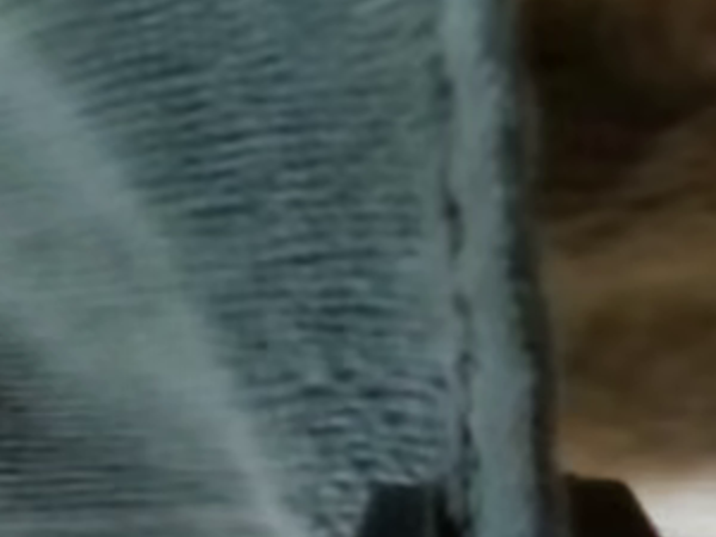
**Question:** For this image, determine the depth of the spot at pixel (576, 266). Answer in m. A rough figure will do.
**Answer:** 0.13

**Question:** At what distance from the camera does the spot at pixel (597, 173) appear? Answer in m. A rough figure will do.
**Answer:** 0.12

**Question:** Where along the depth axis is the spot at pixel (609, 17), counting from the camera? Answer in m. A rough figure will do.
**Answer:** 0.11

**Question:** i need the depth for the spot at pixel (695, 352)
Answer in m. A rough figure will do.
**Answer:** 0.12

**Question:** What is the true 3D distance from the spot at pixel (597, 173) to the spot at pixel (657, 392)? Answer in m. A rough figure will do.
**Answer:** 0.02

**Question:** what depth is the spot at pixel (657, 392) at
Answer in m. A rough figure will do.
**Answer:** 0.13

